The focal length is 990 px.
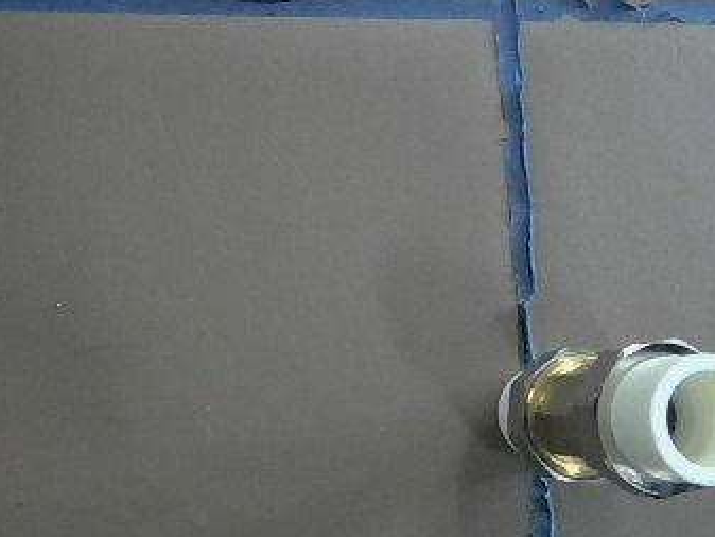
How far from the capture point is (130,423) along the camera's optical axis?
0.306m

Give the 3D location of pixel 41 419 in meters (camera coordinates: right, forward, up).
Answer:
(-0.098, 0.301, -0.047)

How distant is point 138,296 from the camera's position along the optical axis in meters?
0.312

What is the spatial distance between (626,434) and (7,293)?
188 millimetres

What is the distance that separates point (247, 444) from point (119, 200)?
0.088 m

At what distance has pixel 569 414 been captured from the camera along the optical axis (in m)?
0.275

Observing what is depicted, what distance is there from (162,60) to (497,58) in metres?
0.116

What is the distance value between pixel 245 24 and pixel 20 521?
175mm

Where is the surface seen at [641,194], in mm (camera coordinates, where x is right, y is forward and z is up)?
(101, 355, 26)

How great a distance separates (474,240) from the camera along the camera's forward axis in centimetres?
33.9

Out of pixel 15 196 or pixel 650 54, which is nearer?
pixel 15 196

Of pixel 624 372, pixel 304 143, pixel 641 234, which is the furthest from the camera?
pixel 641 234

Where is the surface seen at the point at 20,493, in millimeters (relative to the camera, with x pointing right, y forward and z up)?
(-103, 296, -69)

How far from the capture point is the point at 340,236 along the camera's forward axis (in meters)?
0.329

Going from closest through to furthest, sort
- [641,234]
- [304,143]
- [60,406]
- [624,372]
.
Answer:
[624,372] → [60,406] → [304,143] → [641,234]

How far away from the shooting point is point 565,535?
1.088ft

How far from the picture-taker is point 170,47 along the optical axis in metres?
0.326

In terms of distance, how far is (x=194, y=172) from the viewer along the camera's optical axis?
1.055ft

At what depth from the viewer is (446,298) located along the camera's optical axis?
1.096 ft

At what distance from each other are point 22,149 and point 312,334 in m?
0.109

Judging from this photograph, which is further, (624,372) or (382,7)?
(382,7)

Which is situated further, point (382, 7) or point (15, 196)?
point (382, 7)

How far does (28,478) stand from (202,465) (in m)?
0.053
